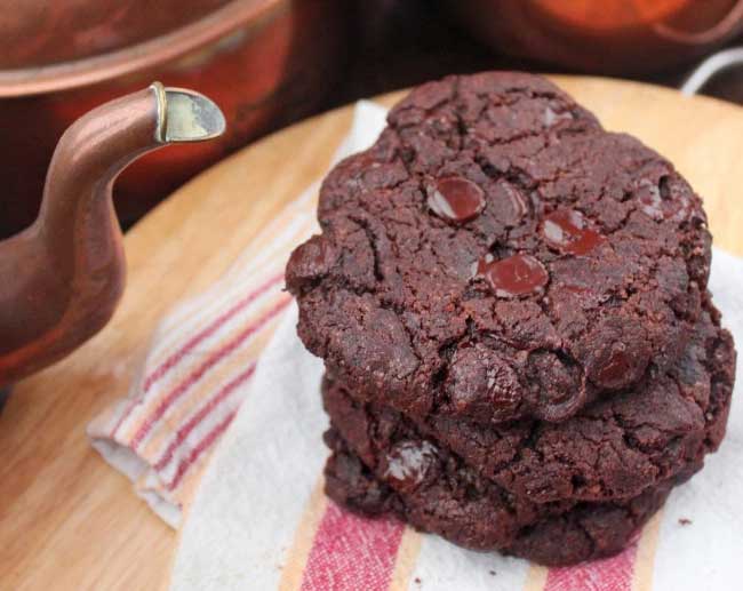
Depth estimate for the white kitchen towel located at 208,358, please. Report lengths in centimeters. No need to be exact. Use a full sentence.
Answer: From the lens, the white kitchen towel located at 208,358 is about 39 centimetres away.
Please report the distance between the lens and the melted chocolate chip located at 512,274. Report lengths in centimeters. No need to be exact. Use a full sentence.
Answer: Along the camera's viewing axis, the melted chocolate chip located at 512,274 is 33 centimetres out.
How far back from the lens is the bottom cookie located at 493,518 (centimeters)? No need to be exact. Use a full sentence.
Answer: The bottom cookie located at 493,518 has a depth from the camera of 34 centimetres.
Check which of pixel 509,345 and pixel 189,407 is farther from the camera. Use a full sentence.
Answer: Comparing pixel 189,407 and pixel 509,345, the more distant object is pixel 189,407.
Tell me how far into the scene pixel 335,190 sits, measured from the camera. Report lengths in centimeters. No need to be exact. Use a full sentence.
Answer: The distance between the lens and pixel 335,190 is 35 centimetres.
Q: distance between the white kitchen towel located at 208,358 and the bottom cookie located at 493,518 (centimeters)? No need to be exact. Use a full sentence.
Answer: Taking depth into account, the white kitchen towel located at 208,358 and the bottom cookie located at 493,518 are 9 centimetres apart.
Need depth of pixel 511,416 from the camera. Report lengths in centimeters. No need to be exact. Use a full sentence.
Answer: Pixel 511,416 appears at a camera distance of 32 centimetres.
